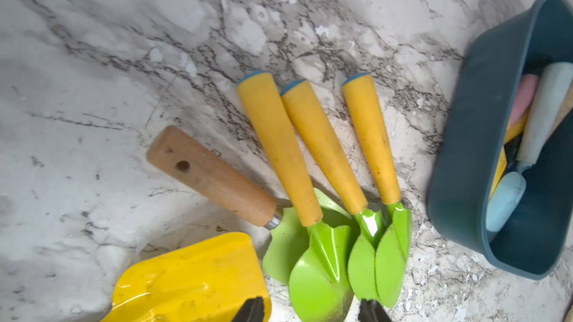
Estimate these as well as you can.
Query: Would panning the wrist camera slightly right bring the square yellow plastic shovel nearer the image centre?
A. no
B. yes
Result: A
Query: If a hand at the photo's centre retreats from the square yellow plastic shovel, does it go right or left?
A. left
B. right
Result: B
